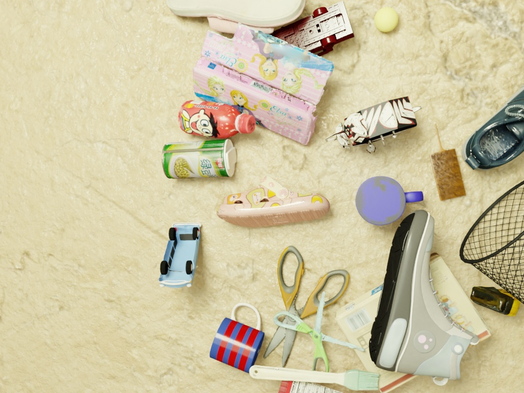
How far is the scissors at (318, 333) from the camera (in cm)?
86.5
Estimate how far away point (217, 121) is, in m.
0.847
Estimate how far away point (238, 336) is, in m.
0.862
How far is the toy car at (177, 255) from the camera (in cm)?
88.0
